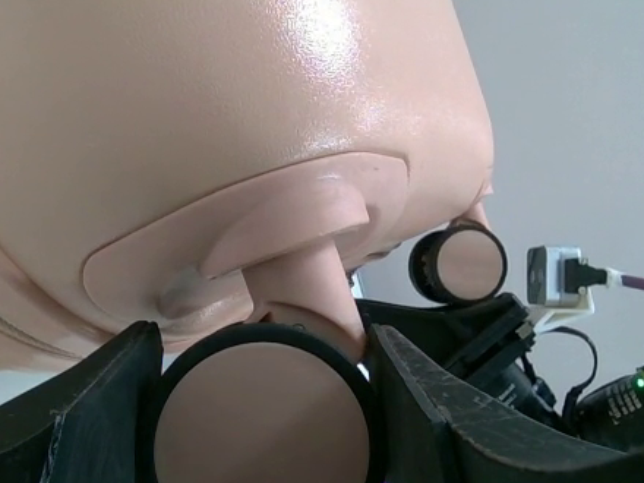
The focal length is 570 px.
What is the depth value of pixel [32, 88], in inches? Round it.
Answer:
5 in
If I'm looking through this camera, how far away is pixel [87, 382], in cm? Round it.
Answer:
10 cm
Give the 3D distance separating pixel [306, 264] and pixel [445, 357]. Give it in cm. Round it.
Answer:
24 cm
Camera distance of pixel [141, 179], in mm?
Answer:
128 mm
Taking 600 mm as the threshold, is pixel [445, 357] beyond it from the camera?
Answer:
no
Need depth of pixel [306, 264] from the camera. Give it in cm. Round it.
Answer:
14 cm
